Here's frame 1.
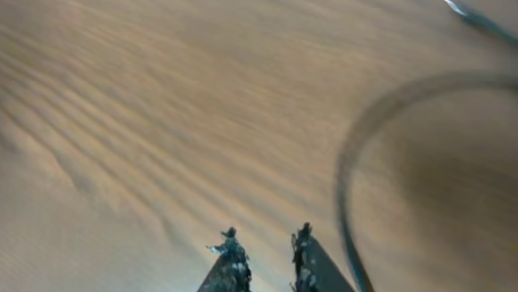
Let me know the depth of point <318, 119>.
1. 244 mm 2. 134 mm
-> 1
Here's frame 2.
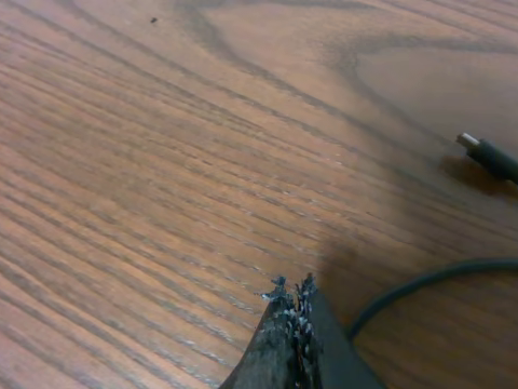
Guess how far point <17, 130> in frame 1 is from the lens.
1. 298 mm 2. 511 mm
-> 1
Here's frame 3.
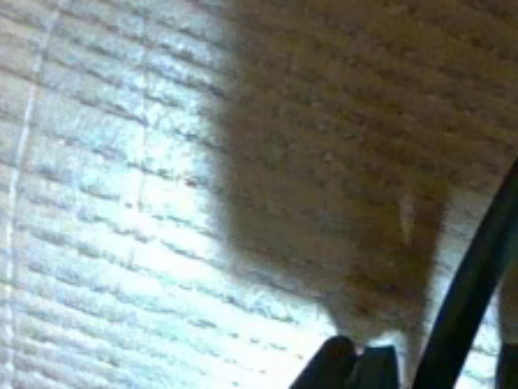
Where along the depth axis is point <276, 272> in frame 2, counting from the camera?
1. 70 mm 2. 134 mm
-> 2
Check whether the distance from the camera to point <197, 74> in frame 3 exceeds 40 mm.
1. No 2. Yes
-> 2
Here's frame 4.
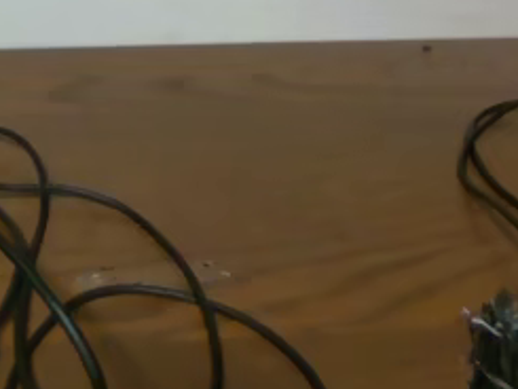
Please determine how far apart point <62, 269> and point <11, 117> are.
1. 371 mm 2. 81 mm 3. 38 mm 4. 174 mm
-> 4
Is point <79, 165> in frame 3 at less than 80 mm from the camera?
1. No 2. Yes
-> 1
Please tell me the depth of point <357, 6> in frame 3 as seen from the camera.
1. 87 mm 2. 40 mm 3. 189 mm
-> 1
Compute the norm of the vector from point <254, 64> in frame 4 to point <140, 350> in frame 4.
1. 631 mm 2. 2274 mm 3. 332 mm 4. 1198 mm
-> 3
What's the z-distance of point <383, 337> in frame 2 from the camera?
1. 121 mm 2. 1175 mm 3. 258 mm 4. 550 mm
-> 1
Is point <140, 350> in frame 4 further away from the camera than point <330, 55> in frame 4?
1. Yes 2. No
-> 2
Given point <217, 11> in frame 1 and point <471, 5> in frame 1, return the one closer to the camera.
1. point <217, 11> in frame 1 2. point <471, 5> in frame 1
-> 2
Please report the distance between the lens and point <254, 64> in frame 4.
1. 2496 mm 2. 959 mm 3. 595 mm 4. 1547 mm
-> 3
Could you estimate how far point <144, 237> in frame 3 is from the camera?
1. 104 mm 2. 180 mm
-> 1
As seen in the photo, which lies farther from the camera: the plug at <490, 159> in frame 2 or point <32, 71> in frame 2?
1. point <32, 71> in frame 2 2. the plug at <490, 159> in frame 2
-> 1
